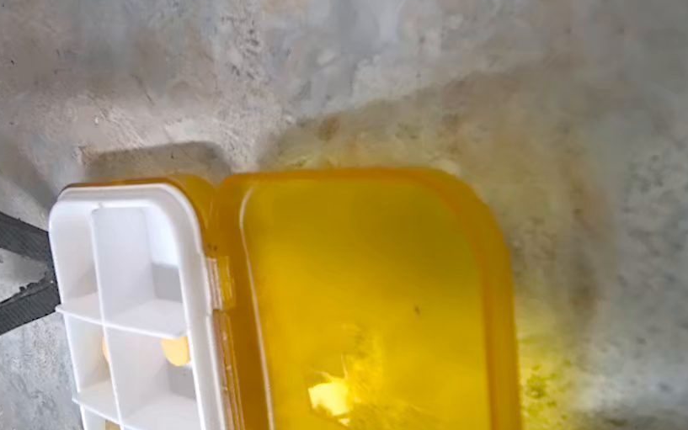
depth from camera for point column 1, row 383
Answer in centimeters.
24.7 cm

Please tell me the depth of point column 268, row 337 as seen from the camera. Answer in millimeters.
130 mm

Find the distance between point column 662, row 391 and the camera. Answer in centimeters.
10.1 cm

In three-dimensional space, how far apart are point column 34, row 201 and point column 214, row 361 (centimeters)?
11.4 cm

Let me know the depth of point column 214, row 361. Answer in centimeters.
13.4 cm

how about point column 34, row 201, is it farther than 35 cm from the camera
nope

